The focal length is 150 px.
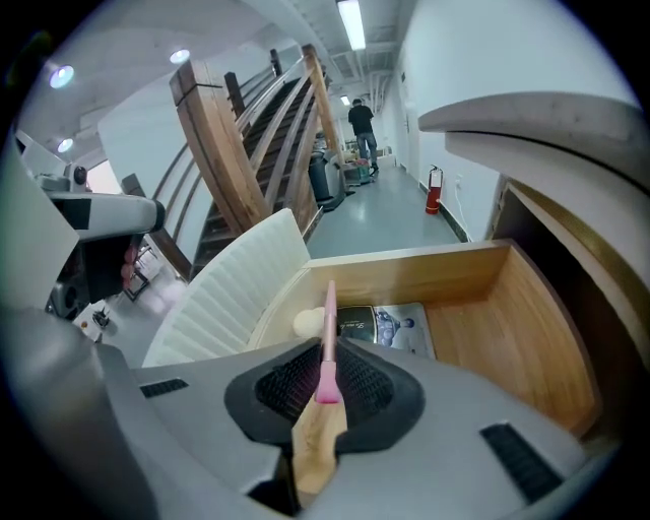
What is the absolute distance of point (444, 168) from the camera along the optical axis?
1.154 metres

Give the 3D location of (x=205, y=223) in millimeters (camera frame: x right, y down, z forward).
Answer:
(-1527, -478, 1581)

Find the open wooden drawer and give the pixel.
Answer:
(488, 325)

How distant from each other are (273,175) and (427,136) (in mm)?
1933

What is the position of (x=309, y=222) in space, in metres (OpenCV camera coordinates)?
(-0.209, -0.417, 1.585)

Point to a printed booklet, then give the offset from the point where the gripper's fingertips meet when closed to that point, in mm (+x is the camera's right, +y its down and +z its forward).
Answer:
(391, 325), offset (91, 32, 85)

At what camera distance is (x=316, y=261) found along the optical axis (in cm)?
19.0

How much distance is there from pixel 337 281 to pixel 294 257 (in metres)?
0.062

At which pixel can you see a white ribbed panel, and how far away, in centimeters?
(239,279), 12.4 centimeters

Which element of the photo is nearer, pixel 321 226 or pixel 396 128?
pixel 321 226

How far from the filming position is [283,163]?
938mm

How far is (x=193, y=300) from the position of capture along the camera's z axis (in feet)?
0.286

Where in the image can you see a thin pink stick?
(328,335)

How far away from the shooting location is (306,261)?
195mm

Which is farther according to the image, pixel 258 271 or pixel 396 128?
pixel 396 128

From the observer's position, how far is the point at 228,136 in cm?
45.3

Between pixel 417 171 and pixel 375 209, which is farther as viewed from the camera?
pixel 417 171

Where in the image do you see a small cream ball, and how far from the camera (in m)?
(306, 323), 0.166 m

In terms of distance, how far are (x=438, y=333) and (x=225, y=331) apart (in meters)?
0.241

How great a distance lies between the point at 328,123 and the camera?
5.949 feet

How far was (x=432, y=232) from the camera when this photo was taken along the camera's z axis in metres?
1.234

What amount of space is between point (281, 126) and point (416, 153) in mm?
2079
